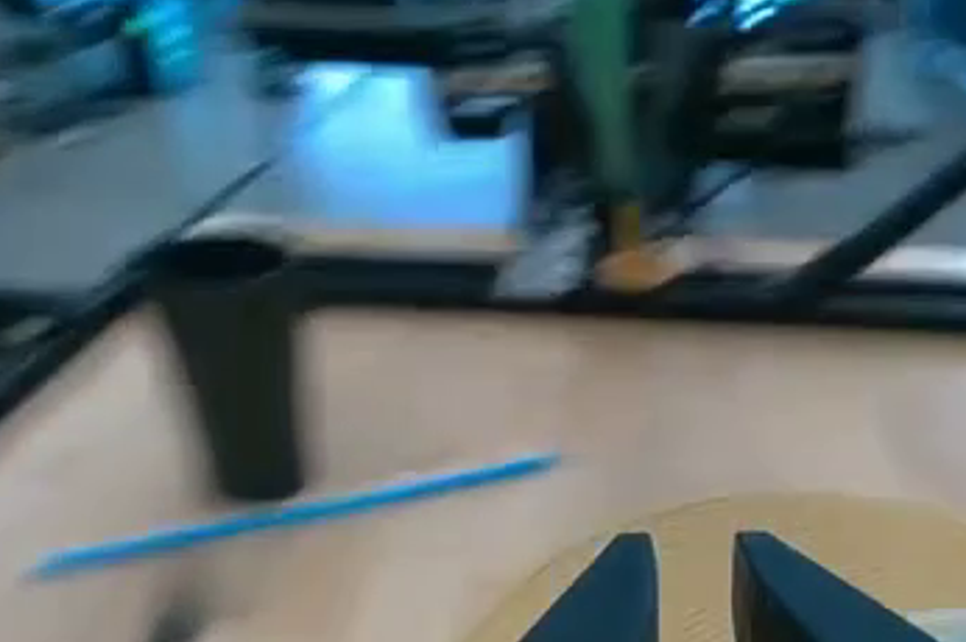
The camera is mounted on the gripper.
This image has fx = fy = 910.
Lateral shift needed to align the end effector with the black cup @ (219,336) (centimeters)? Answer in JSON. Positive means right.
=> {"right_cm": -19}
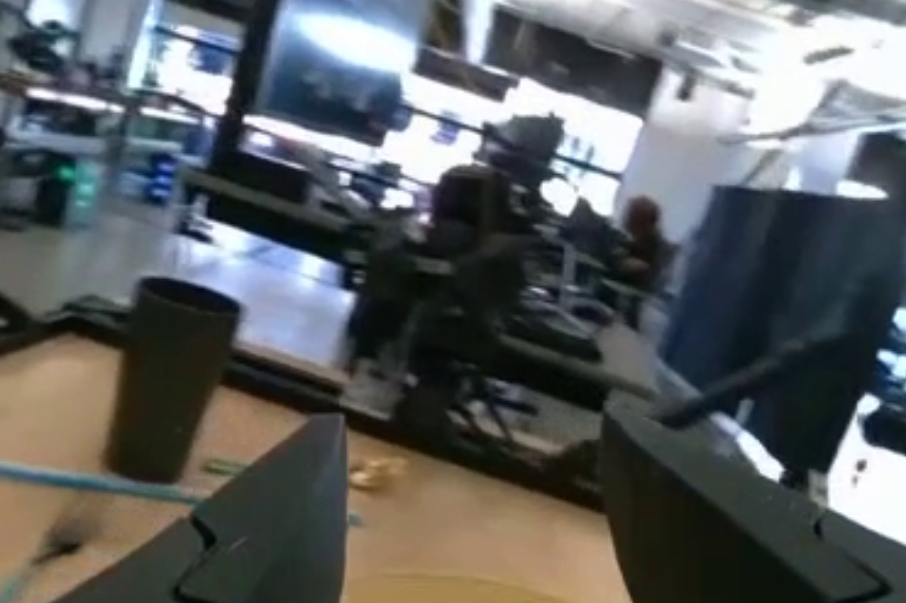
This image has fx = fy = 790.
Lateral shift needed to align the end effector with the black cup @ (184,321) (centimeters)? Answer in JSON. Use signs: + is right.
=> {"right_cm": -15}
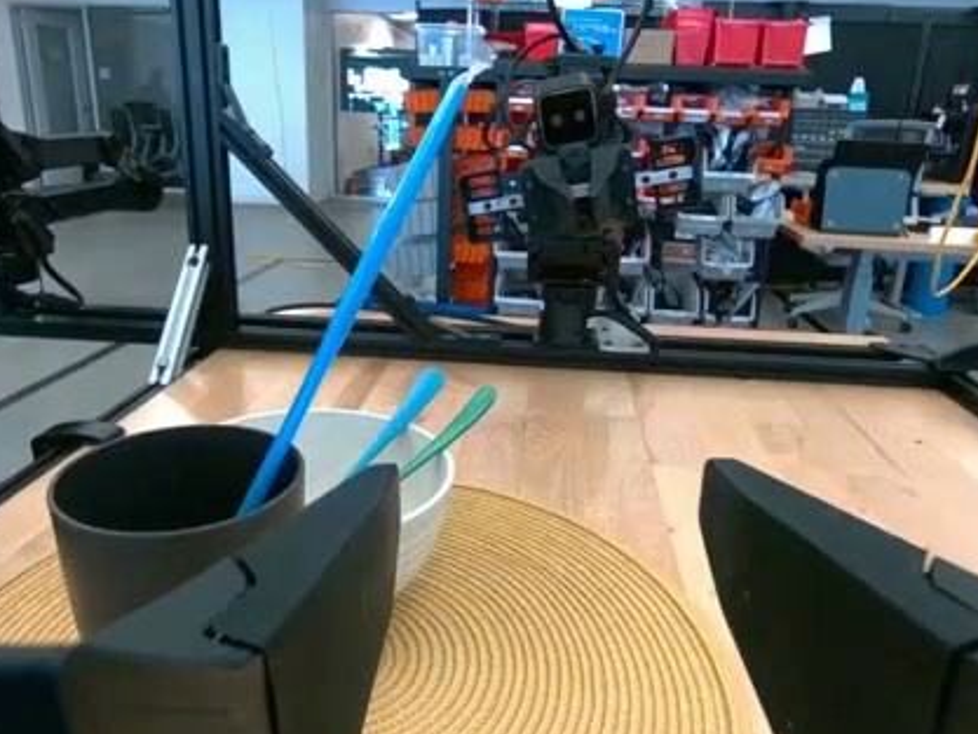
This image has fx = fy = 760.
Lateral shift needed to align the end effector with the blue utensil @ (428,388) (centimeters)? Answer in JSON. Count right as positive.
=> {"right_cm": -4}
